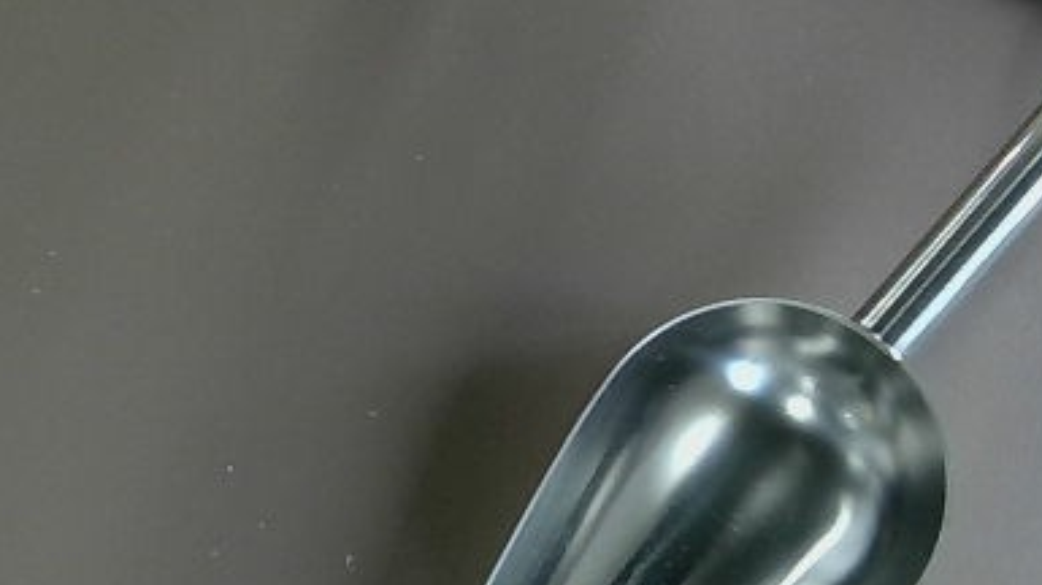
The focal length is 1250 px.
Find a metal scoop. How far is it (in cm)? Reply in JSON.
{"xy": [740, 502], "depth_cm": 34.6}
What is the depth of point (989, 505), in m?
0.366
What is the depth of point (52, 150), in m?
0.370
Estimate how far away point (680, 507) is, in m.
0.346
